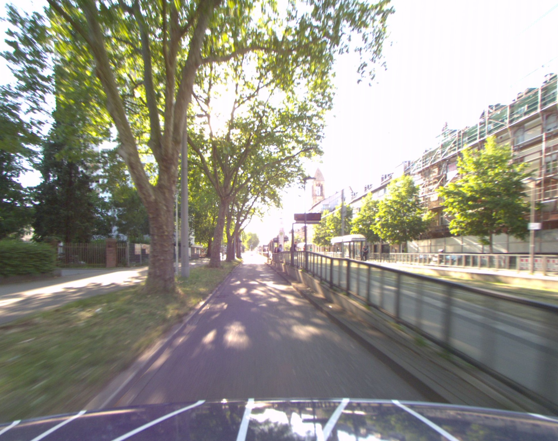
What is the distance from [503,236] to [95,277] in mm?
37139

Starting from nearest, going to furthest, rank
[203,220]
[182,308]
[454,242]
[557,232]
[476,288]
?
[182,308] < [476,288] < [557,232] < [454,242] < [203,220]

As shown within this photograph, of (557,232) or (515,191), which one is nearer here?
(557,232)

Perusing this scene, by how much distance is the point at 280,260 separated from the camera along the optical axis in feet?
78.3

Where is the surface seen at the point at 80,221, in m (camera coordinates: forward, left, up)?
(21.16, 16.07, -0.05)

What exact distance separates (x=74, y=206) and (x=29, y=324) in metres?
19.9

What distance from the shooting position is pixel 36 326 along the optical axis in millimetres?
4844

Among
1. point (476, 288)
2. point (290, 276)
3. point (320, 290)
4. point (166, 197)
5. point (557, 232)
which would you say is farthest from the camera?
point (557, 232)

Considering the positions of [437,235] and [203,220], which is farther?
[203,220]

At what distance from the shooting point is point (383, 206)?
47.5 meters

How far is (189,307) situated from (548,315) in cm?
907

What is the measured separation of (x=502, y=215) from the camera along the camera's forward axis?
91.5ft

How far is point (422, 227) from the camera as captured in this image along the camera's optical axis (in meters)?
43.1

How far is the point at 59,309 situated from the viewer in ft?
20.9

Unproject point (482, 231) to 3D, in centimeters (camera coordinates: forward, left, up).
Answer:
(3043, -2003, -134)

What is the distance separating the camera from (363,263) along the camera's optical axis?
28.5 meters

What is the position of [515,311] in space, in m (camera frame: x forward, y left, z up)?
(7.48, -5.91, -2.35)

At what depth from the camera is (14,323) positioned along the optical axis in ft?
16.4

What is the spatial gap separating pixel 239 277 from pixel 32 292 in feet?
38.3

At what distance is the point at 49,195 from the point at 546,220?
42.7m

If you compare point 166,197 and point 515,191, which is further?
point 515,191

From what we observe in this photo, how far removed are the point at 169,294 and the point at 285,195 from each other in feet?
140

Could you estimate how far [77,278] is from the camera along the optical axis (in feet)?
42.0
